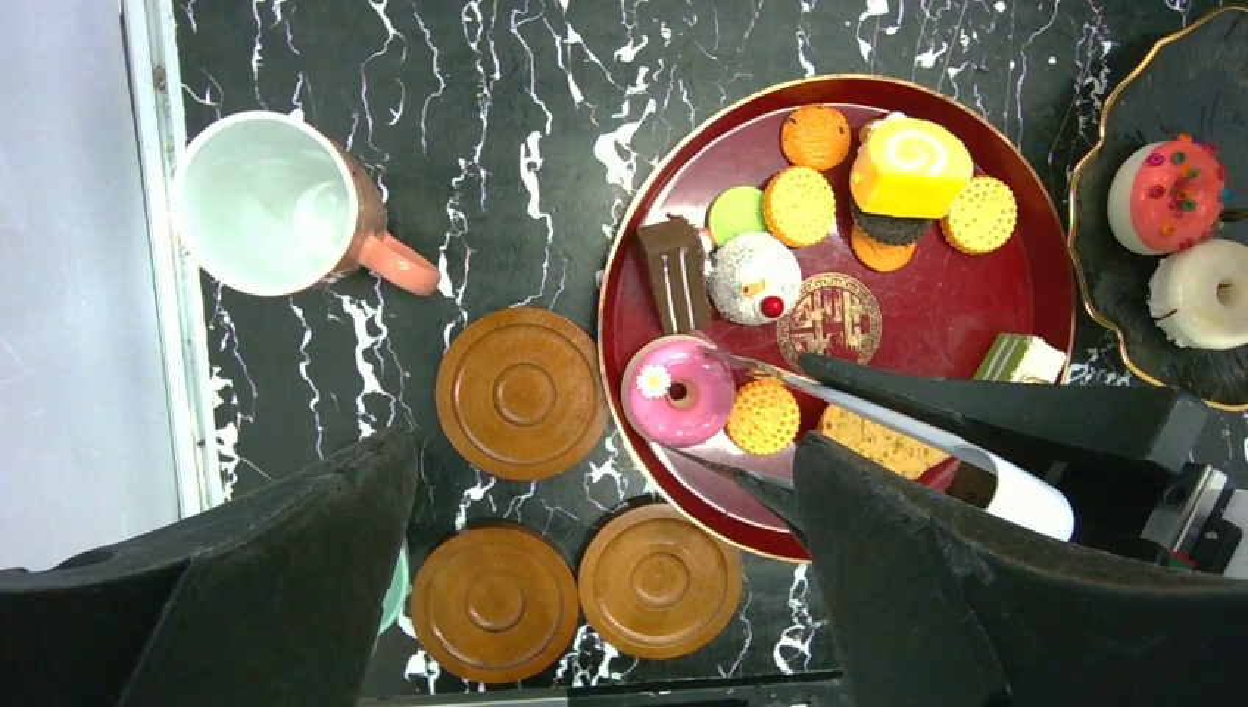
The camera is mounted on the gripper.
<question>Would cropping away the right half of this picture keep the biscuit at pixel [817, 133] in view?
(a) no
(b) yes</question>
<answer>a</answer>
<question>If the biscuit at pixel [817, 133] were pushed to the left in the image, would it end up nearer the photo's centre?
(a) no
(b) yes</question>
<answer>b</answer>
